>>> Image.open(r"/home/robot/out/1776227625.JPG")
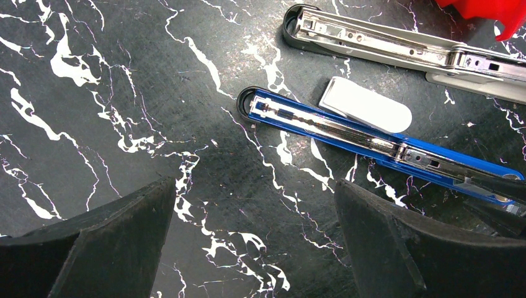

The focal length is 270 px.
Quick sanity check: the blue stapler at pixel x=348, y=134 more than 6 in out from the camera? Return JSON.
{"estimate": true}
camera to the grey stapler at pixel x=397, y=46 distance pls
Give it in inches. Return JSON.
{"estimate_in": 8.5}
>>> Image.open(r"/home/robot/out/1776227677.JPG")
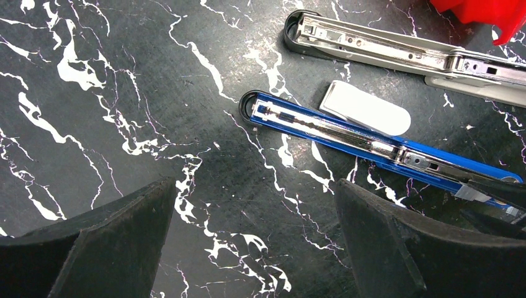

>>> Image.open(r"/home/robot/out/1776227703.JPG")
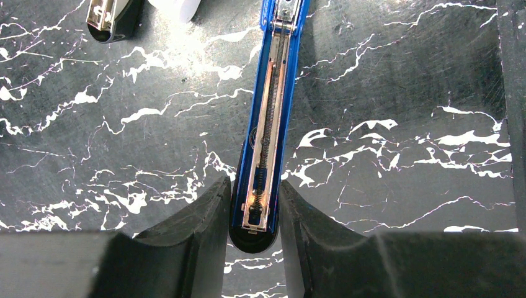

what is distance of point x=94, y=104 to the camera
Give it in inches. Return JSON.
{"estimate_in": 10.7}
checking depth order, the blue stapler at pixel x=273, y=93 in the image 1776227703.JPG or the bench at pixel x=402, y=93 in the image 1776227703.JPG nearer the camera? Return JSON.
{"estimate": "blue stapler"}
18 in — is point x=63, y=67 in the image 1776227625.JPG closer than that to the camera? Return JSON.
{"estimate": true}
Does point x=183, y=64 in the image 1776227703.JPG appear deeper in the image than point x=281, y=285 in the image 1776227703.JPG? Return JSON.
{"estimate": false}
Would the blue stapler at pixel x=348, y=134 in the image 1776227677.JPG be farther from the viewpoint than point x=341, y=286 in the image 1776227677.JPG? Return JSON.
{"estimate": false}
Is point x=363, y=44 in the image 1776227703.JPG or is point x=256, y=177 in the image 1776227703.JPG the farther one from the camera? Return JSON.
{"estimate": "point x=363, y=44 in the image 1776227703.JPG"}
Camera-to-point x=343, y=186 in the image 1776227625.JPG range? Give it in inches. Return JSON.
{"estimate_in": 5.3}
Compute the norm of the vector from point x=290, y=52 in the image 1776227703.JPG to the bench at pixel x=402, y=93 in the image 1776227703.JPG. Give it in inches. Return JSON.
{"estimate_in": 3.8}
